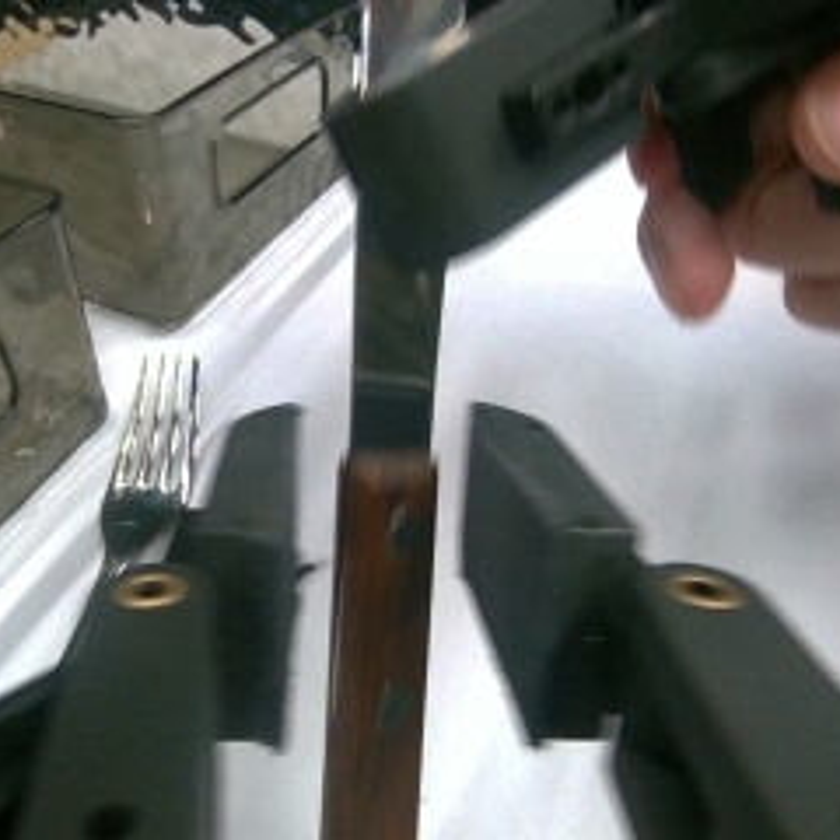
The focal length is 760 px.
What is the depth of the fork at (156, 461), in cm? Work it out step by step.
Actual size ≈ 2.5 cm
Opposite edges: (116, 452), (194, 471)
Apparent size = √((194 − 116)² + (471 − 452)²) = 80 px
Distance from the camera = focal length × actual size ÷ apparent size = 760 × 2.5 ÷ 80 = 23.8 cm
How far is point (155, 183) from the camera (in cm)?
23.6
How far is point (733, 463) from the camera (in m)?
0.236
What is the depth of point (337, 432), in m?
0.243
